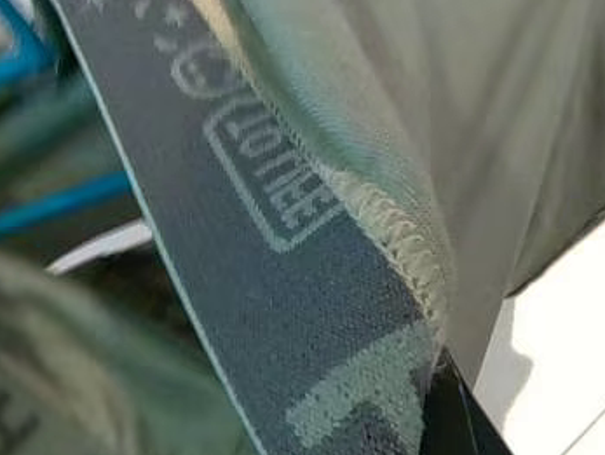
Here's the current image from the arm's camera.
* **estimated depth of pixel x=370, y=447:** 2.9 inches
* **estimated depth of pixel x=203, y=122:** 4.8 inches
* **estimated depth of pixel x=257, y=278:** 3.7 inches
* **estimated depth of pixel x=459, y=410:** 3.0 inches
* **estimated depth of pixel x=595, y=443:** 33.3 inches
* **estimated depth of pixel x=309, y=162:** 4.5 inches
